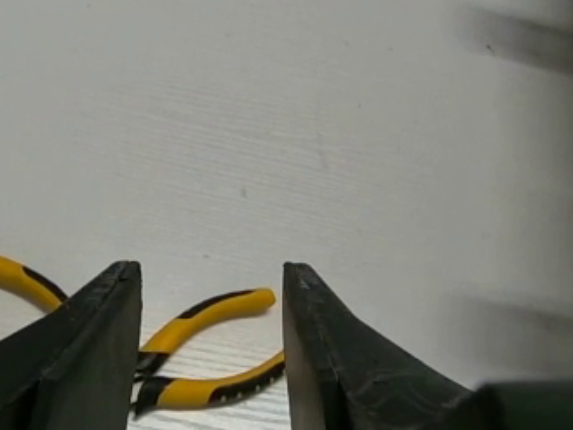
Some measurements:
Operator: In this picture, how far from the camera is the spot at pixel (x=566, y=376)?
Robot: 44.2 cm
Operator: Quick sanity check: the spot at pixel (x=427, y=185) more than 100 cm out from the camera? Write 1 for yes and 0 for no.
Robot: 0
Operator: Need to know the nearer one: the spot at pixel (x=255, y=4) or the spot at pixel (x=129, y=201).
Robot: the spot at pixel (x=129, y=201)
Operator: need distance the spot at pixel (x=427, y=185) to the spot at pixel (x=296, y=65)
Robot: 13.0 cm
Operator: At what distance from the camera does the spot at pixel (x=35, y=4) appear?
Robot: 47.8 cm
